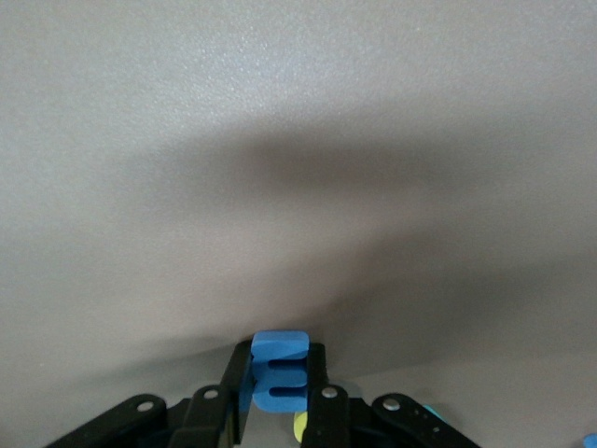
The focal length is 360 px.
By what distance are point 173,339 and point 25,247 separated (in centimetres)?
6.9

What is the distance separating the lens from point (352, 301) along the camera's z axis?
150mm

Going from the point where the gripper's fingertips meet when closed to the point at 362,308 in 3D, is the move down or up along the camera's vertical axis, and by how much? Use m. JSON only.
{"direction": "up", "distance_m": 0.029}

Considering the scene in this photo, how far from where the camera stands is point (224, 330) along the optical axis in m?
0.153

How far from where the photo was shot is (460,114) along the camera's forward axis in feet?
0.425

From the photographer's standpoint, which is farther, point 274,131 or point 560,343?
point 560,343

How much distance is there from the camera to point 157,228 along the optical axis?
0.141 metres

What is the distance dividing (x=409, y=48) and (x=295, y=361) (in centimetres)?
12.8

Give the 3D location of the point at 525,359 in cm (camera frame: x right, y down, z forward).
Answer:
(9.8, 5.8, 15.7)

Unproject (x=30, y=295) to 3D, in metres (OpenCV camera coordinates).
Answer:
(-0.113, 0.028, 0.149)

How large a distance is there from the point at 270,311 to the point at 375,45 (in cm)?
10.8

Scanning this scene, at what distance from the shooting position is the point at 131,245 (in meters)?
0.143

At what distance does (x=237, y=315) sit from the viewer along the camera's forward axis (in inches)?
5.97

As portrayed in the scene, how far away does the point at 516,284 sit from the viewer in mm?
147

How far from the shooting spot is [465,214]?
0.140 meters

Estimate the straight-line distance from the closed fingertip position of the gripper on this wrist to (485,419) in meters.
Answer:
0.099

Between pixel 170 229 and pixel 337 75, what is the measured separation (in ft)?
0.279

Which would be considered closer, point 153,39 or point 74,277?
point 153,39

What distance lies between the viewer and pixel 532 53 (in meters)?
0.124

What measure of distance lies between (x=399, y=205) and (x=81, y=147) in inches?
4.77

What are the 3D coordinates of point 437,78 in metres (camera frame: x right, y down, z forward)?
(0.048, -0.052, 0.126)

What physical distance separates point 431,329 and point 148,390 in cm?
12.8

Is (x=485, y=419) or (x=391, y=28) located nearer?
(x=391, y=28)

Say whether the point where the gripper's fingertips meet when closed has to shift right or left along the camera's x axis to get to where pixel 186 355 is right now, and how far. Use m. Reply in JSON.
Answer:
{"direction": "left", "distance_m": 0.040}

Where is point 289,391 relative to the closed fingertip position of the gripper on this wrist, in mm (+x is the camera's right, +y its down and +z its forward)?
(5, 9, -8)
